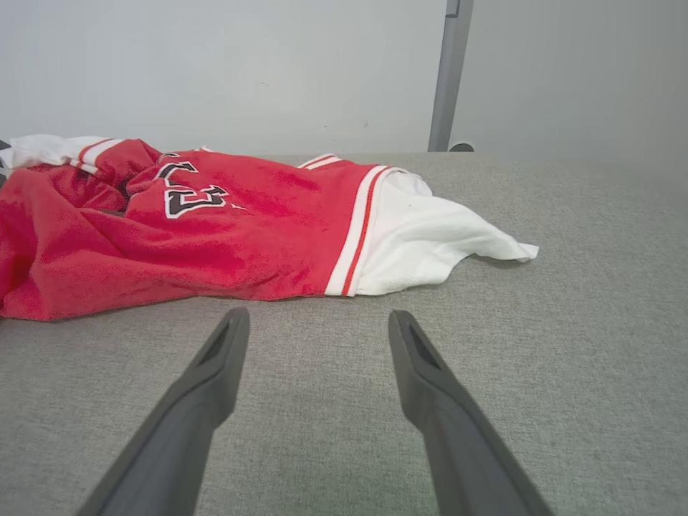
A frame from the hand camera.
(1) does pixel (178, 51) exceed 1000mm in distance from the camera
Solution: no
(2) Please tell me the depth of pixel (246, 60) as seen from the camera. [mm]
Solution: 495
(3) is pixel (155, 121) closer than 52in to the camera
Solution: yes
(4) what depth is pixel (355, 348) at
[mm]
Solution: 202
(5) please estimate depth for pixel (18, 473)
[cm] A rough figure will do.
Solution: 16
